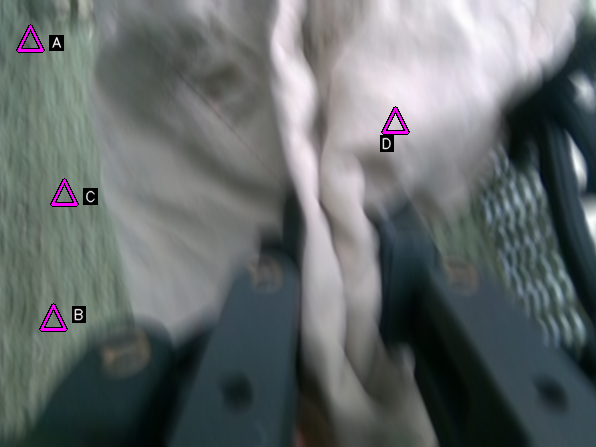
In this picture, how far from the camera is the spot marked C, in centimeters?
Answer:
22
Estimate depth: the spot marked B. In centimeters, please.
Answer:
20
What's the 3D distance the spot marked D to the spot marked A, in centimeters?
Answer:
26
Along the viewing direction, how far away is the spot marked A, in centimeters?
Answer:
25
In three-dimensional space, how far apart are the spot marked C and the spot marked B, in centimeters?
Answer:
7
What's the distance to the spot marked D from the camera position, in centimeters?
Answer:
9
